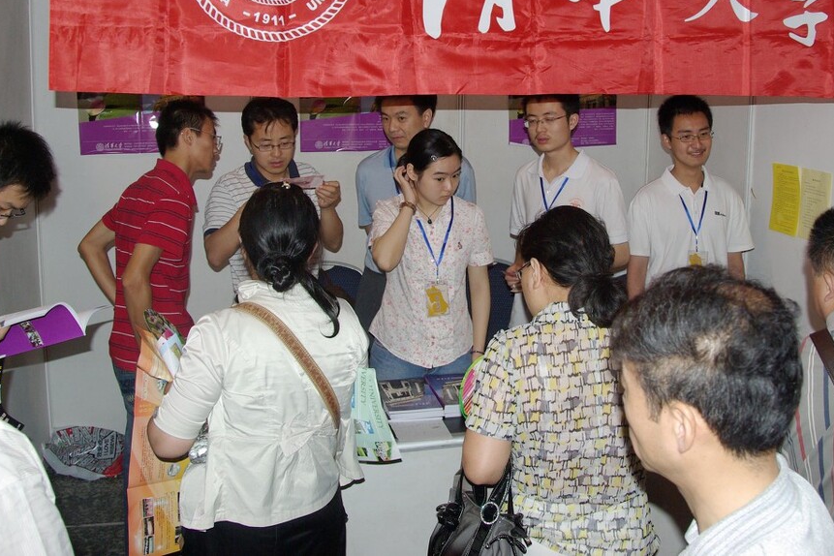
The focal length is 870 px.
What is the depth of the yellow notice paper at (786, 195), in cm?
343.6
